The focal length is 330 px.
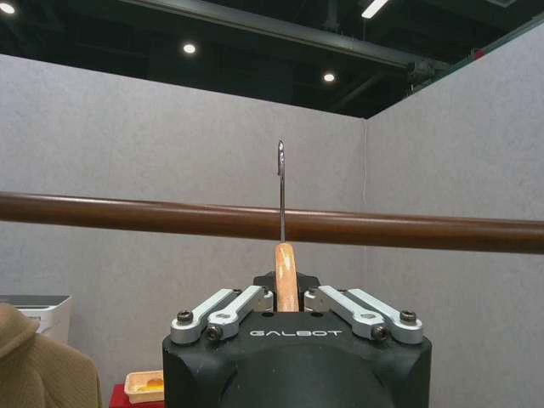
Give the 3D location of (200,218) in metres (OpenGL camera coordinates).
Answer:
(-0.050, -0.010, -0.244)

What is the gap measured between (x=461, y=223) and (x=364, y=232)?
0.070 m

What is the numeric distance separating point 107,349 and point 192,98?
1.421 metres

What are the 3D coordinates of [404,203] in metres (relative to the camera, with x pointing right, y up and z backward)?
(0.733, 0.012, -1.797)

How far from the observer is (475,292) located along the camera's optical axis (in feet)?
4.391

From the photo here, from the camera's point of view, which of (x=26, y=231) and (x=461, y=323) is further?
(x=26, y=231)

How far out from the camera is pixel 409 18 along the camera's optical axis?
3.910 metres

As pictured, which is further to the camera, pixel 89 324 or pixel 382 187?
pixel 382 187

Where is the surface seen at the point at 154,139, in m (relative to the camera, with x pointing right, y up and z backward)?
(-0.626, 0.363, -1.828)

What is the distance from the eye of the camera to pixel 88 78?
5.742 feet

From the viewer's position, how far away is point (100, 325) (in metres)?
1.686

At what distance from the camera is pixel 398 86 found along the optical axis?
4.879m

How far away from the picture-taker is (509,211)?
1.233 metres

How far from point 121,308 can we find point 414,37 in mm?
4571

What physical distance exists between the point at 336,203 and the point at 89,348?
1.578 metres

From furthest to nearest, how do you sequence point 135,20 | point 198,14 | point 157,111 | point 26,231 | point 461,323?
point 135,20, point 198,14, point 157,111, point 26,231, point 461,323

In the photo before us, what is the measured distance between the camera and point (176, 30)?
4.434m

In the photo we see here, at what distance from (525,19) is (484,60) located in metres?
2.971

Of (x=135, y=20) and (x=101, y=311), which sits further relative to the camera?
(x=135, y=20)

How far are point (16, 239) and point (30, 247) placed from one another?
0.073 meters

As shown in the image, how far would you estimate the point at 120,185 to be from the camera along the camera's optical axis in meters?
1.763

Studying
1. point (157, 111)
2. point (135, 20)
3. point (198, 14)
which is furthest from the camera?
point (135, 20)

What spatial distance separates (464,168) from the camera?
144.3 centimetres
